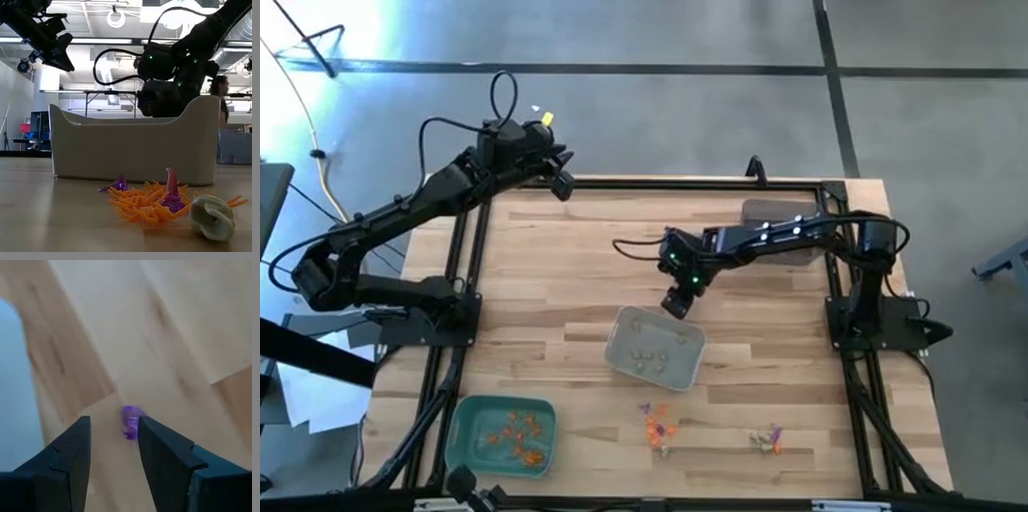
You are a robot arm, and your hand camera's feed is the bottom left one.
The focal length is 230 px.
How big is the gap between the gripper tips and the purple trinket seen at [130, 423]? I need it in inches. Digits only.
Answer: 0.8
